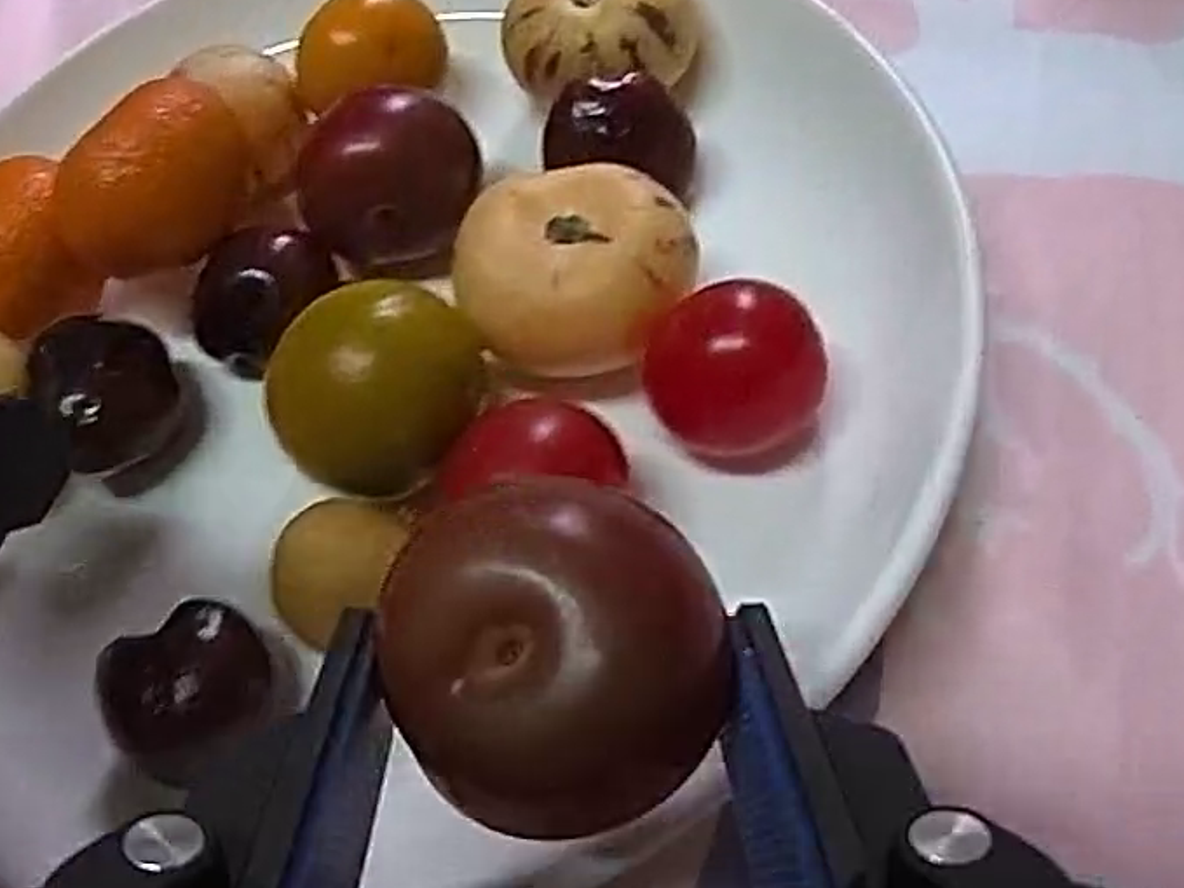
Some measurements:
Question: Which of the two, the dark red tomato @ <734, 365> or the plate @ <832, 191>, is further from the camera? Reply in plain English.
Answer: That's the plate.

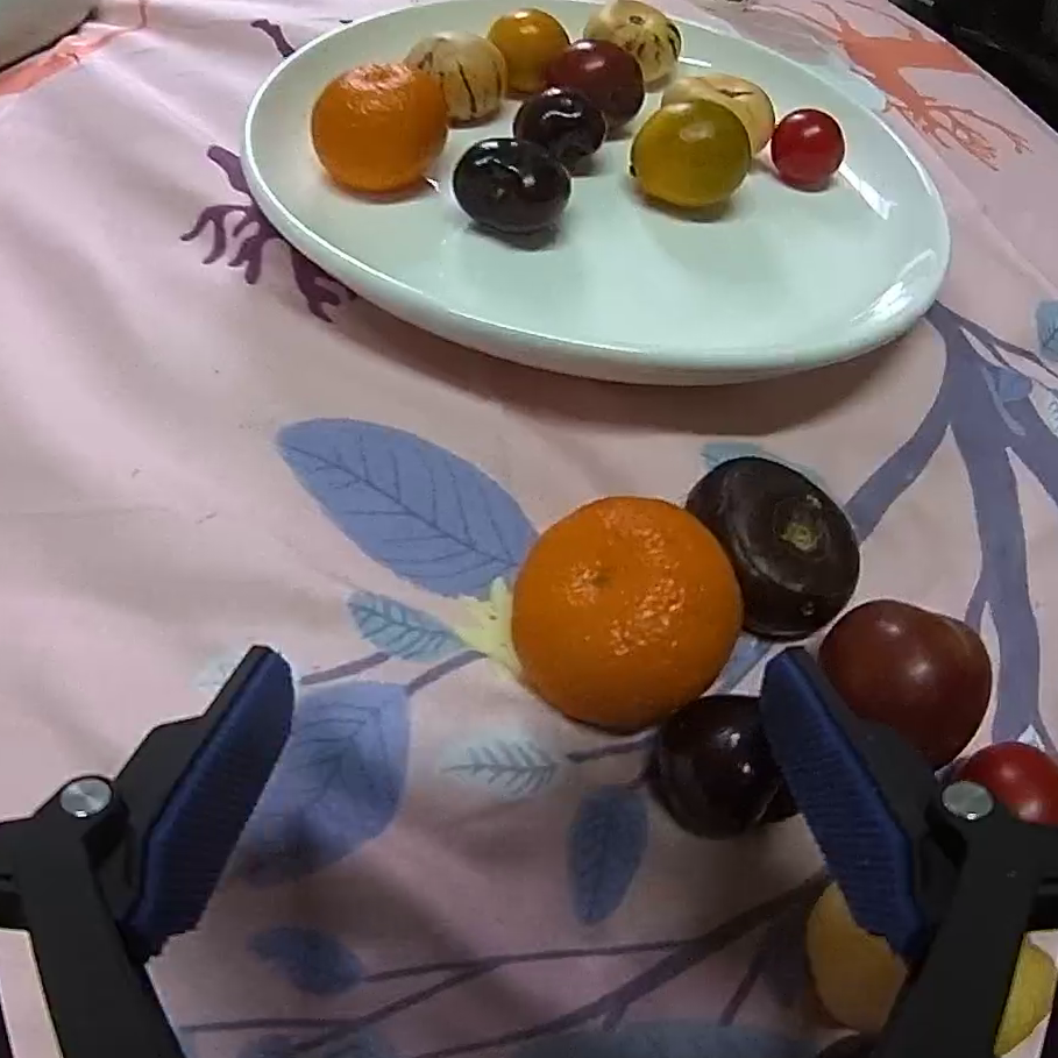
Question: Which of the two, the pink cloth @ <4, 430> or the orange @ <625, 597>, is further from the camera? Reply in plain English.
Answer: That's the pink cloth.

